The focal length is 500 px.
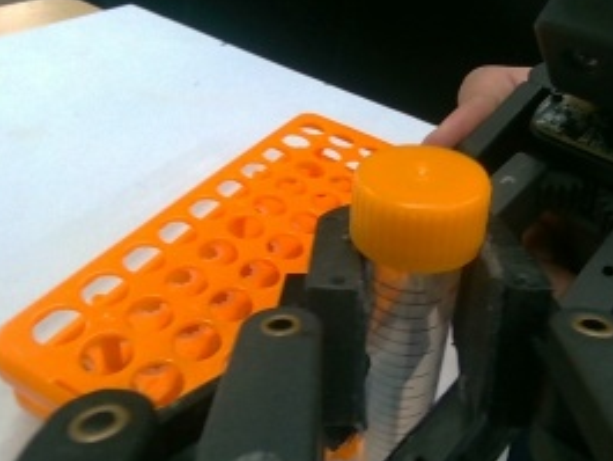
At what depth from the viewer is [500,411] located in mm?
81

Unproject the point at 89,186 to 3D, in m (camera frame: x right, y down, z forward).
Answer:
(-0.136, -0.028, 0.330)

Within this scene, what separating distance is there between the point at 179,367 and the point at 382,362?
0.11 metres

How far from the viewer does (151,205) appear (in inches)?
12.78

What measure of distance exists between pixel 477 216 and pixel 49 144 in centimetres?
34.4

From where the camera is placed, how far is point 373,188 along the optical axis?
86 mm

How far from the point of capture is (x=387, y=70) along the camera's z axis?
1071mm

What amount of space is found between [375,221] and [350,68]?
110.6cm

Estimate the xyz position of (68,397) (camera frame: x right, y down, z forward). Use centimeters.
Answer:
(-7.8, 5.5, 17.2)

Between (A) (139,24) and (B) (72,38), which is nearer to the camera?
(B) (72,38)

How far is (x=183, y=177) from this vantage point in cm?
35.3

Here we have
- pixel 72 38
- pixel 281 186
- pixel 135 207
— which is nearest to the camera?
pixel 281 186

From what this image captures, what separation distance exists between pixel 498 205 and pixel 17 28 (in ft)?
1.82

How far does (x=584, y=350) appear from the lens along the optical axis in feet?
0.20

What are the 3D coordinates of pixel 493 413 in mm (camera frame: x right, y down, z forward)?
(32, 31, 81)

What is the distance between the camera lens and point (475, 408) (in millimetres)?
84

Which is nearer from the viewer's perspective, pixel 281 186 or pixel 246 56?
pixel 281 186

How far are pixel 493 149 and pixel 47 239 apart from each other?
0.814 ft

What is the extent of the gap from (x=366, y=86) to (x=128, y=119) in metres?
0.81

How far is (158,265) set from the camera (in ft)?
0.74

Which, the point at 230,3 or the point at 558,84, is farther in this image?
the point at 230,3

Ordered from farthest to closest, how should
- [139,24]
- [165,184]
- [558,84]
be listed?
[139,24], [165,184], [558,84]

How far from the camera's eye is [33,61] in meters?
0.44
